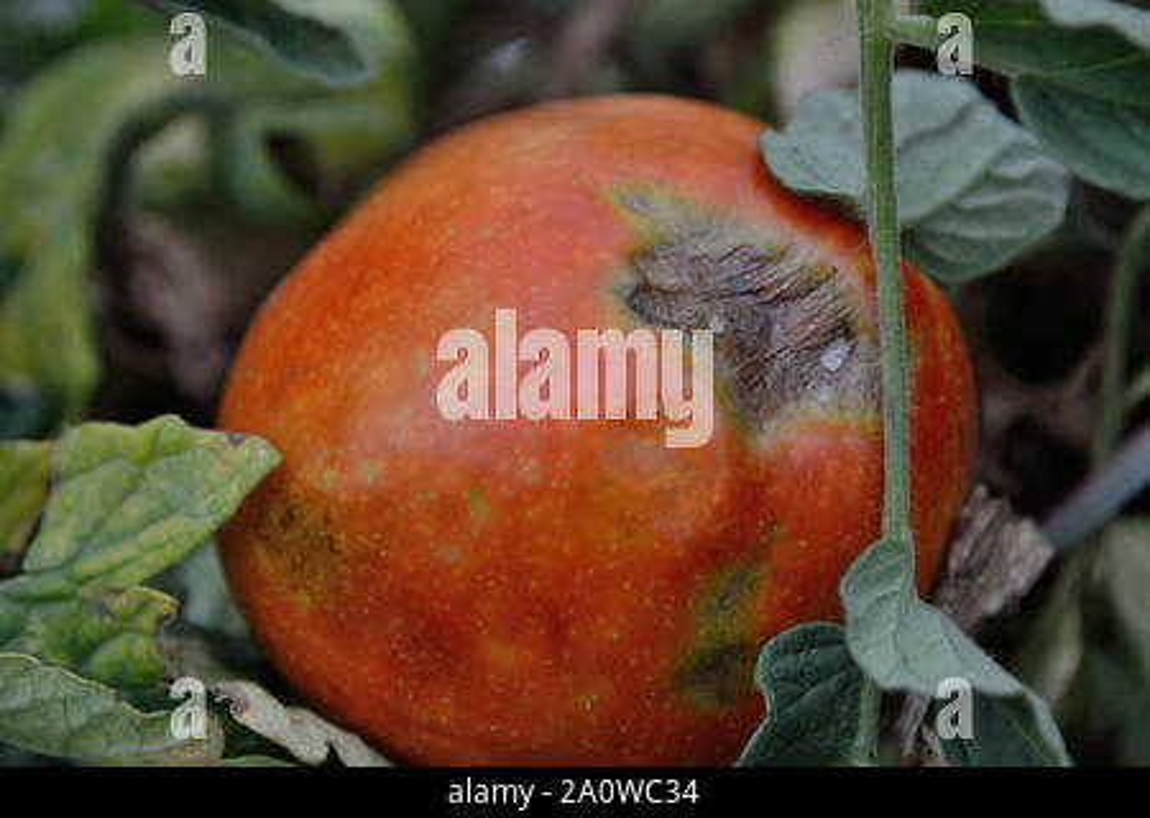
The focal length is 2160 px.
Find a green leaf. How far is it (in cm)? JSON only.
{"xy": [934, 172], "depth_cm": 22.1}
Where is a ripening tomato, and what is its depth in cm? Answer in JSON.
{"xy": [573, 507], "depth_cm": 19.0}
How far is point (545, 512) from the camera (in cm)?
19.0
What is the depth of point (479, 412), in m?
0.192
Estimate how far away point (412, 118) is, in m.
0.284
